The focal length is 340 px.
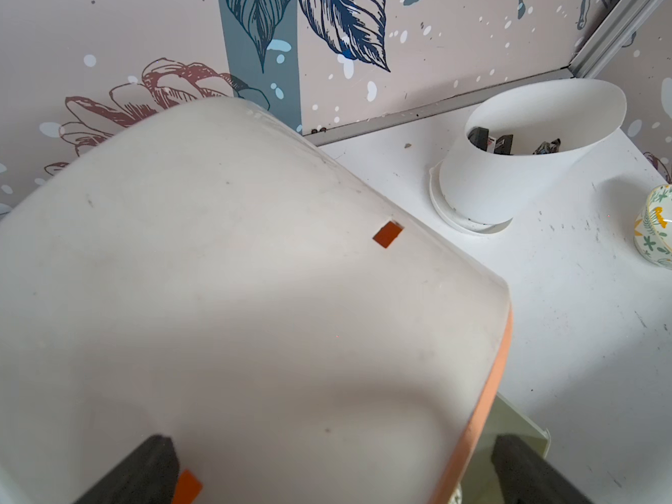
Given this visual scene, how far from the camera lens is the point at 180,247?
11.7 centimetres

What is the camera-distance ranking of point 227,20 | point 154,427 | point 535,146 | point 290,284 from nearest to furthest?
point 154,427
point 290,284
point 227,20
point 535,146

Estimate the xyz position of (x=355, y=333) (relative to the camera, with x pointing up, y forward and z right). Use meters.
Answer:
(-0.026, 0.113, 0.007)

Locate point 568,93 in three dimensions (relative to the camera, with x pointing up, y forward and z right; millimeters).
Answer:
(157, 363, 247)

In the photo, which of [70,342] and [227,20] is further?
[227,20]

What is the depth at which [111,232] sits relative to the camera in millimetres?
117

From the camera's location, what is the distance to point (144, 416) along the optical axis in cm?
9.6

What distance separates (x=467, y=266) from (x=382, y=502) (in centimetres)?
9.3

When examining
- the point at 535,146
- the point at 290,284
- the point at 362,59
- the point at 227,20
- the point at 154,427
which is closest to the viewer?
the point at 154,427

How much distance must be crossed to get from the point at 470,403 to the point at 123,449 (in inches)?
4.06

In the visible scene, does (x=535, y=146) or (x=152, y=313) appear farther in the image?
(x=535, y=146)

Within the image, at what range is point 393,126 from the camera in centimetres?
53.0

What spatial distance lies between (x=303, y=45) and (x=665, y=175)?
0.668 metres

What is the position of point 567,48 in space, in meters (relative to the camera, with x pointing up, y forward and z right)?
(0.354, 0.638, 0.431)

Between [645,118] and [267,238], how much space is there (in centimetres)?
78.6

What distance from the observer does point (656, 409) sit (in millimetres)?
385

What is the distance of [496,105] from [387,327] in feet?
1.236

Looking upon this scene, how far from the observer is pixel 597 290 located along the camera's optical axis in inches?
17.34

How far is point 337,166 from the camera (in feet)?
0.549

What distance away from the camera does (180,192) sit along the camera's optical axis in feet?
0.432

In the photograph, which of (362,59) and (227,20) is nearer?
(227,20)

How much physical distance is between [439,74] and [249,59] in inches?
12.16

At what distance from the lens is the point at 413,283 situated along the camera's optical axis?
0.130m
